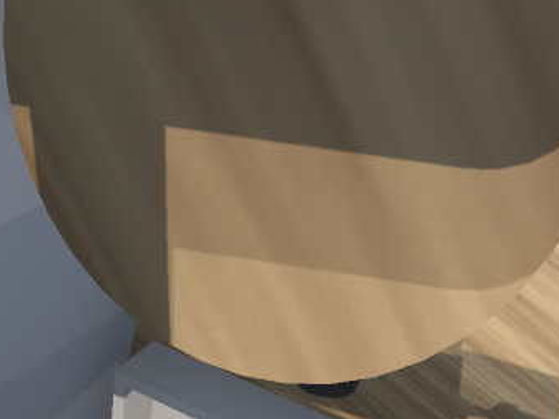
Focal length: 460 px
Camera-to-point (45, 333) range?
Approximately 12.9cm

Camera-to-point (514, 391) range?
Approximately 12.4cm

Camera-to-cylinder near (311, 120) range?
Approximately 4.0cm

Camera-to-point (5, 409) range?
Approximately 12.6cm

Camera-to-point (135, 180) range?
Approximately 4.9cm

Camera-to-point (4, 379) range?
Approximately 12.1cm

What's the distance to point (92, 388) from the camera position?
Approximately 16.3cm

